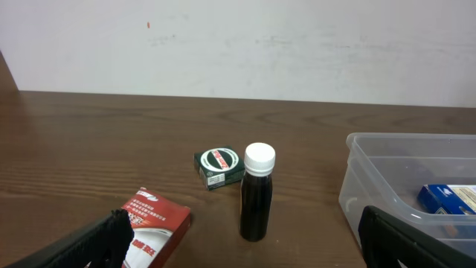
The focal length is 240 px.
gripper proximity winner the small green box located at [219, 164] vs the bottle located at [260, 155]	the bottle
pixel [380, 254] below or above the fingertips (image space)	below
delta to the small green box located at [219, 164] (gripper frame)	2.9 cm left / 12.0 cm down / 22.2 cm forward
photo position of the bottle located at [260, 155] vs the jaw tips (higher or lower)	higher
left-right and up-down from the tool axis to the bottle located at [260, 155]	2.0 cm right / 4.6 cm down
